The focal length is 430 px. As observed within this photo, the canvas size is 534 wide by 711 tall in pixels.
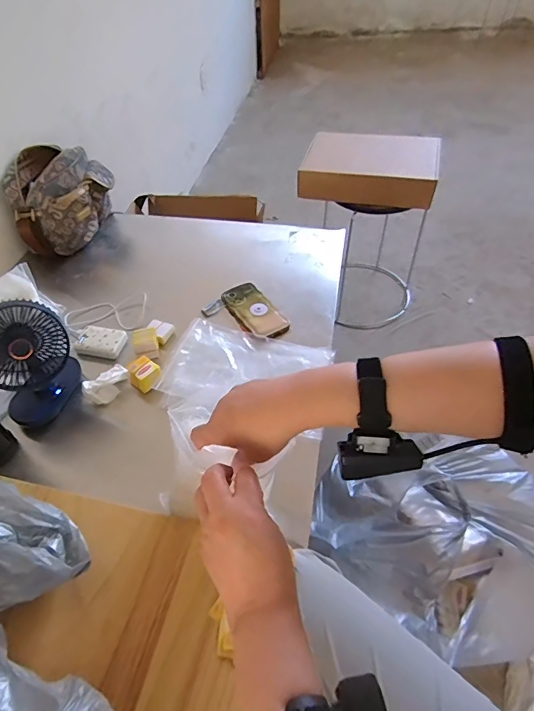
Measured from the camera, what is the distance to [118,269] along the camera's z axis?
116.1 cm

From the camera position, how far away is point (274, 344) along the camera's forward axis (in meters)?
0.835

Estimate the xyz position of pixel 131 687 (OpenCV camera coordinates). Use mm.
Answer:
(-152, 368, 465)

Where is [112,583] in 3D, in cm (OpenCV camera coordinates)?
(-19.6, 28.6, 52.5)

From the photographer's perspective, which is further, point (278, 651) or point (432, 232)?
point (432, 232)

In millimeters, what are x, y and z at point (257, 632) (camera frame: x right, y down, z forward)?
(-8, 200, 310)

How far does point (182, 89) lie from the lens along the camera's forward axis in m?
1.915

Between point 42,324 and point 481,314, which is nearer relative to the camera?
point 42,324

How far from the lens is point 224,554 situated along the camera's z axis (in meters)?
0.343

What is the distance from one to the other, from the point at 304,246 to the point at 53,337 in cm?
64.3

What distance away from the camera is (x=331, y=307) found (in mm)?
917

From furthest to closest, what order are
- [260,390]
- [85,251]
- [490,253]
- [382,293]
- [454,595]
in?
[490,253] > [382,293] > [85,251] > [454,595] > [260,390]

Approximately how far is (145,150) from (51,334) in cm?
135.9

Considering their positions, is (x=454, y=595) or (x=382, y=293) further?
(x=382, y=293)

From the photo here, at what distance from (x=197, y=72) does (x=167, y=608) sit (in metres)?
2.344

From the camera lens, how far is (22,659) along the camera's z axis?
0.458 metres

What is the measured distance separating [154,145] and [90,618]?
1.803 m

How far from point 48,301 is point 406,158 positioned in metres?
1.001

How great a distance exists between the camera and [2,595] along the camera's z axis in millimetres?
452

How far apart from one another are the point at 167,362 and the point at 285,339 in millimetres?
244

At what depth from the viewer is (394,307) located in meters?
1.631

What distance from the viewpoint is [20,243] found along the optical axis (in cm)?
99.1

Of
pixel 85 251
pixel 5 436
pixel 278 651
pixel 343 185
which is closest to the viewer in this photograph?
pixel 278 651
